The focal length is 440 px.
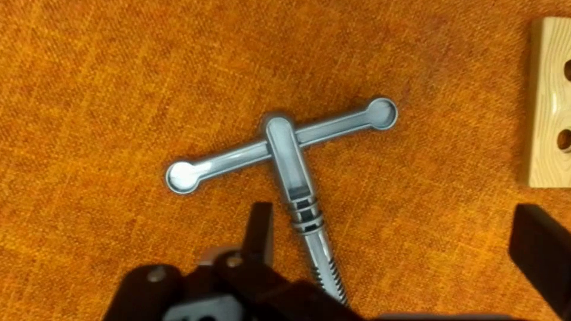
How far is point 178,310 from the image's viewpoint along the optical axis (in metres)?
0.106

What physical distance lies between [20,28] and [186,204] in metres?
0.111

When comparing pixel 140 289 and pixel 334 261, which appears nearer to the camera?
pixel 140 289

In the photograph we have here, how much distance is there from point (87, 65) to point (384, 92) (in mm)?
146

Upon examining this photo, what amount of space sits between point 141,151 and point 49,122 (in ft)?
0.142

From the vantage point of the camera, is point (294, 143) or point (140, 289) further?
point (294, 143)

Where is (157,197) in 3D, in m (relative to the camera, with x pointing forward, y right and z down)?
(0.226, -0.064, 0.019)

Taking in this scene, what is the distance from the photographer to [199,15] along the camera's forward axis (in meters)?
0.216

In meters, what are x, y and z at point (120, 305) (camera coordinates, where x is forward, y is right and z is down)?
(0.098, -0.036, 0.032)

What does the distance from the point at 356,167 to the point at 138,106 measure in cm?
11.3

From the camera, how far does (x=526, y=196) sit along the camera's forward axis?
23.5 cm

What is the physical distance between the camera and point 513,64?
0.746 feet

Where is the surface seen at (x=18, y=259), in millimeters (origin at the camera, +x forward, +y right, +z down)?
(222, -130, 49)

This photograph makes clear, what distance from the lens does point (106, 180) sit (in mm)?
223

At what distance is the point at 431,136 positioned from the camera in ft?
0.754

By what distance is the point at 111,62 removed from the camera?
21.6cm

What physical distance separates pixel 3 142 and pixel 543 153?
0.267 m

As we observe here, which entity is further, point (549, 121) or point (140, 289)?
point (549, 121)

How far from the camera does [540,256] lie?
13.5 cm

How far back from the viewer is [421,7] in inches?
8.73

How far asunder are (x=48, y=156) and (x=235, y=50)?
0.103 meters
